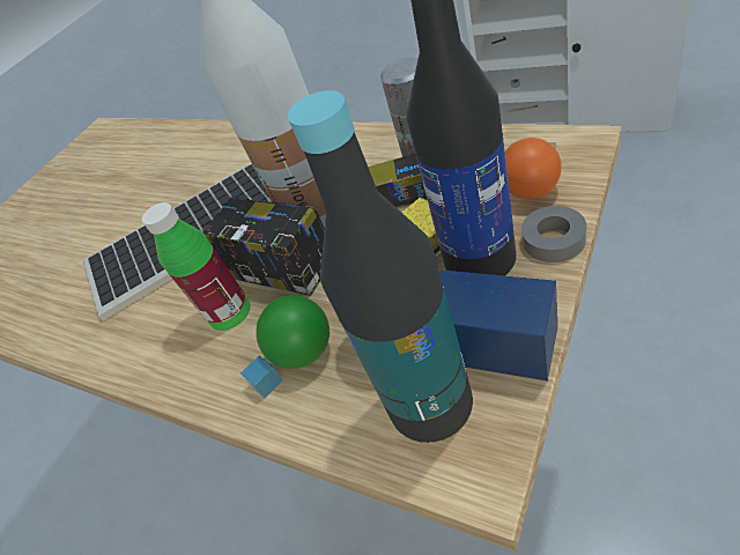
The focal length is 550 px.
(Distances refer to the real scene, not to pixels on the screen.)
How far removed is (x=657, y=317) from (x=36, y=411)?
1.897 metres

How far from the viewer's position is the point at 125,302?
0.684 metres

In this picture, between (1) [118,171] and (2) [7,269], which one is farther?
(1) [118,171]

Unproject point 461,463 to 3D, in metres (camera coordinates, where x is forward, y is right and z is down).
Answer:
(0.446, 0.074, 0.150)

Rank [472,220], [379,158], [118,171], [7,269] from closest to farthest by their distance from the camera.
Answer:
[472,220] < [379,158] < [7,269] < [118,171]

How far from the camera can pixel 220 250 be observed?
626mm

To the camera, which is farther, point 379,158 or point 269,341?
point 379,158

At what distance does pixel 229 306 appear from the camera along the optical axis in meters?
0.598

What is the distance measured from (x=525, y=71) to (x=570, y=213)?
1705 millimetres

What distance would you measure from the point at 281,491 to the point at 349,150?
4.174 ft

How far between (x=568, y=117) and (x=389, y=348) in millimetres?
1925

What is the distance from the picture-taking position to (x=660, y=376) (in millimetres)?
1317

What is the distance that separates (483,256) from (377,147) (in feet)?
1.010

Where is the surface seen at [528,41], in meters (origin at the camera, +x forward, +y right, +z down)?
(1.950, 0.562, -0.835)

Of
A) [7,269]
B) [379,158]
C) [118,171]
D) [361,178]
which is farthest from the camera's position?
[118,171]

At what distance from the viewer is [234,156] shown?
33.95 inches

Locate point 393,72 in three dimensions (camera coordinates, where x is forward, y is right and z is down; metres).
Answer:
(0.624, 0.027, -0.232)

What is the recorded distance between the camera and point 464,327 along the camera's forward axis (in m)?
0.454

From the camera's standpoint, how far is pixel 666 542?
1092 mm

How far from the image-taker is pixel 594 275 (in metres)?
1.558

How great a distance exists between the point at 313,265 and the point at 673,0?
1534 millimetres

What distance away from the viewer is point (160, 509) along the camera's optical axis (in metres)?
1.443

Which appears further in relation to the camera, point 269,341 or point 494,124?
point 269,341
